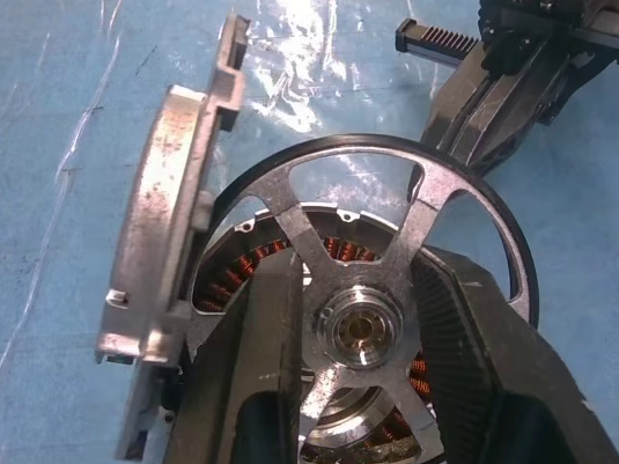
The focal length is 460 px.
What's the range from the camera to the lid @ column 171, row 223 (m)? 0.074 m.
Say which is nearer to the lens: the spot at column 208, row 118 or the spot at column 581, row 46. The spot at column 208, row 118.
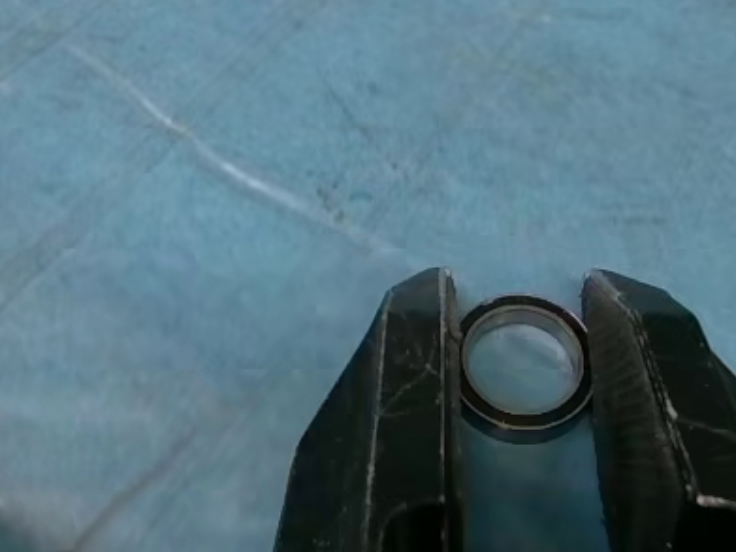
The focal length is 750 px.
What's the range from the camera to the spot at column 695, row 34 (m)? 0.141 m.
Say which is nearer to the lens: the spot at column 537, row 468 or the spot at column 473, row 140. The spot at column 537, row 468.
